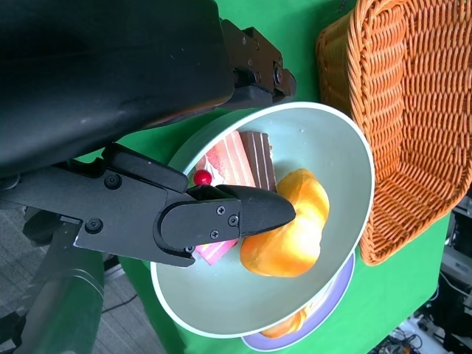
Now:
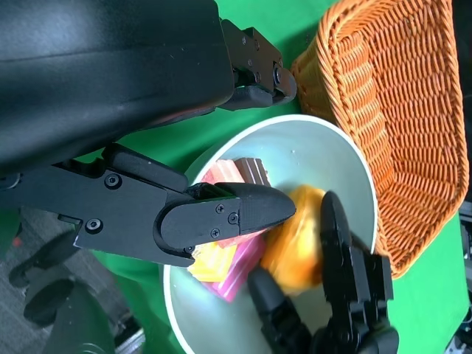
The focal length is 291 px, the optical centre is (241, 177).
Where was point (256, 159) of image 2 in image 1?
[262, 134]
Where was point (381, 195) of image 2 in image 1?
[380, 182]
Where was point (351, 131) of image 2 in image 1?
[364, 123]
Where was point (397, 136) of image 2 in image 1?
[411, 127]
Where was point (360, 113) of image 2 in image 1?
[379, 97]
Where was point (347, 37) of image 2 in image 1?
[386, 11]
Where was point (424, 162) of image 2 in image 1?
[431, 158]
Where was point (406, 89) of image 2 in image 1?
[435, 80]
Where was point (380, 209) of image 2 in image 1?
[376, 196]
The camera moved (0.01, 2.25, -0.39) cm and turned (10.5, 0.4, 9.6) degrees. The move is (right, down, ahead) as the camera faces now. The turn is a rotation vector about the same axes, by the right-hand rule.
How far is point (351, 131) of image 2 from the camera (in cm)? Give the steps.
In image 1: (364, 123)
Lens distortion: small
Corrected for the turn = (364, 123) rotated by (-10.5, -0.4, -9.6) degrees = (353, 158)
Disparity in y = 158 - 131 = 27 px
Pixels from centre = 158 - 177 = -19 px
Depth = (focal length × move down - pixels from centre × move ahead) / disparity = (291 × 2.25 - (-19) × (-0.39)) / 27 = (654.75 - 7.41) / 27 = 647.34 / 27 = 24.0 cm
